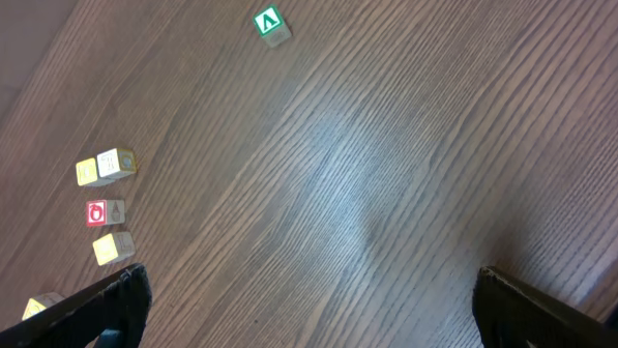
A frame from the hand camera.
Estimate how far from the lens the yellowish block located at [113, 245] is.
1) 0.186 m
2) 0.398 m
2
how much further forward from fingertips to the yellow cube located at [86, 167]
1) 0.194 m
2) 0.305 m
2
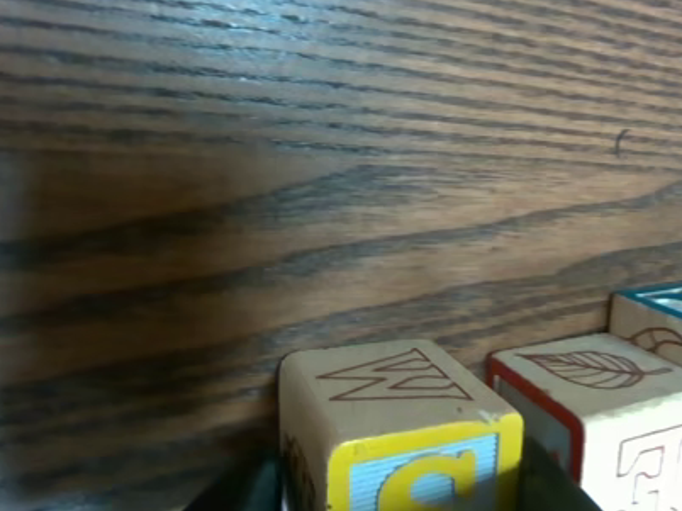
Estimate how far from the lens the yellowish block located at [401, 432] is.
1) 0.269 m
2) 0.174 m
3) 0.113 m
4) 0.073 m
4
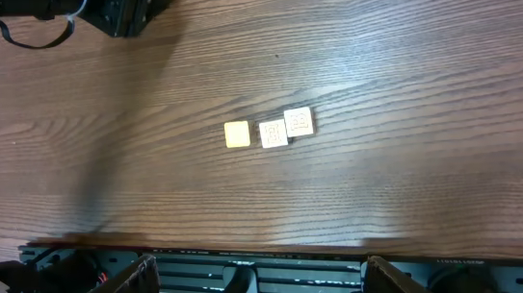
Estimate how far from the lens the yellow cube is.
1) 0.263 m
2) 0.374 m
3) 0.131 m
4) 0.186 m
2
